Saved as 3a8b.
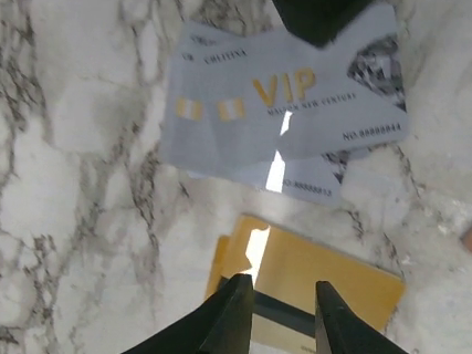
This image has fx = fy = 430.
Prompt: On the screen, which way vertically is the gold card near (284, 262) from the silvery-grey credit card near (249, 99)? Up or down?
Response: Down.

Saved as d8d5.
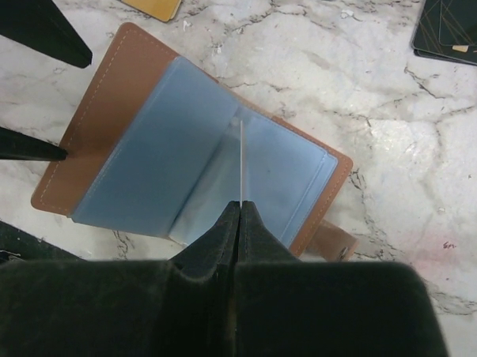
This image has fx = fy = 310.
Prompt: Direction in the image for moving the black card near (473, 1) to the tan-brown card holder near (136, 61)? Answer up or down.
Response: Down.

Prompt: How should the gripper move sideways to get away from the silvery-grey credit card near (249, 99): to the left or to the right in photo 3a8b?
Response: Right.

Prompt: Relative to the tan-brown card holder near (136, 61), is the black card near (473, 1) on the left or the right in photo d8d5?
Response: Right.

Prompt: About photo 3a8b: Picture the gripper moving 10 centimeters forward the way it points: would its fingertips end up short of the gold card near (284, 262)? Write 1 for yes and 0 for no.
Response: 0

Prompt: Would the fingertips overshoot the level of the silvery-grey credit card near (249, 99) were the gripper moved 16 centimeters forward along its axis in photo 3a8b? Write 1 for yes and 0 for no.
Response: 1

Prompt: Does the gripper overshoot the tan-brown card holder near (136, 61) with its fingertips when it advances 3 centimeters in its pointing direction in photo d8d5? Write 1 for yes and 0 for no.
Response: 0

